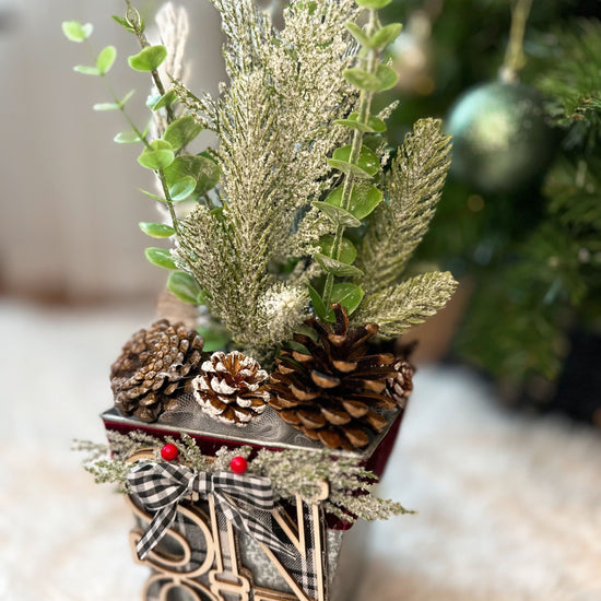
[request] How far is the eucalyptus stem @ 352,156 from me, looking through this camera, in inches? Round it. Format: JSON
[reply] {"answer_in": 17}
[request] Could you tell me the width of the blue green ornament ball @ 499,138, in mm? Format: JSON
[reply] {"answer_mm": 78}
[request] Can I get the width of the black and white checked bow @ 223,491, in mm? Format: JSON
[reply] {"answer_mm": 71}
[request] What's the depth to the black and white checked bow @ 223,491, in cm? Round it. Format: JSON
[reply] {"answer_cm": 45}
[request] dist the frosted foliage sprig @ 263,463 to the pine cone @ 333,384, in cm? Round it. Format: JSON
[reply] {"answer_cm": 6}
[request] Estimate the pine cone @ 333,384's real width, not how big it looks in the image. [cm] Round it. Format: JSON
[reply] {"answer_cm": 6}
